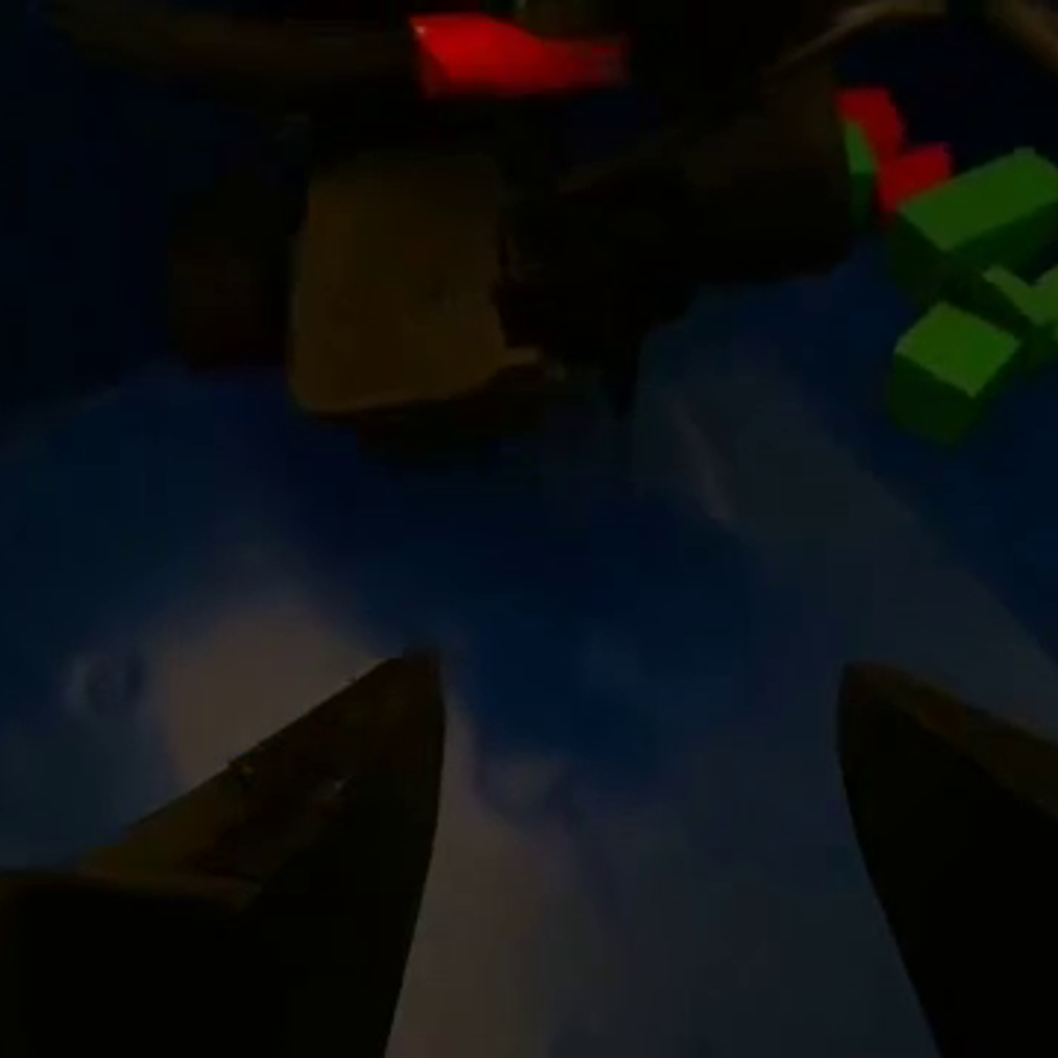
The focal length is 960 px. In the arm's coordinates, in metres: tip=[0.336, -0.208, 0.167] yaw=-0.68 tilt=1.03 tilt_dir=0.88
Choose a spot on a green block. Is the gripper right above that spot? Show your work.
Green block: at (950, 365)
Going straight down, the gripper lands at: (580, 1007)
Offset right in the image ≈ 0.117 m
Offset up in the image ≈ 0.176 m
Image right, in the arm's axes = (cos(yaw), sin(yaw)) = (cos(-0.68), sin(-0.68)) = (0.778, -0.629)
Image up, in the arm's axes = (-sin(yaw), cos(yaw)) = (0.629, 0.778)
Move = offset right * image right + offset up * image up = 0.117 * (0.778, -0.629) + 0.176 * (0.629, 0.778) = (0.202, 0.063) m
Goal = tip + move = (0.336, -0.208) + (0.202, 0.063) = (0.538, -0.145) m
Length of the move = sqrt(0.202^2 + 0.063^2) = 0.212 m
Lined up (within 0.02 m)? 0.212 >= 0.02, so no
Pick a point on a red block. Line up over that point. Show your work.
Red block: at (868, 104)
Going straight down, the gripper lands at: (580, 1007)
Offset right in the image ≈ 0.121 m
Offset up in the image ≈ 0.328 m
Image right, in the arm's axes = (cos(yaw), sin(yaw)) = (cos(-0.68), sin(-0.68)) = (0.778, -0.629)
Image up, in the arm's axes = (-sin(yaw), cos(yaw)) = (0.629, 0.778)
Move = offset right * image right + offset up * image up = 0.121 * (0.778, -0.629) + 0.328 * (0.629, 0.778) = (0.300, 0.179) m
Goal = tip + move = (0.336, -0.208) + (0.300, 0.179) = (0.636, -0.029) m
Length of the move = sqrt(0.300^2 + 0.179^2) = 0.349 m
Already lined up (within 0.02 m)? 0.349 >= 0.02, so no
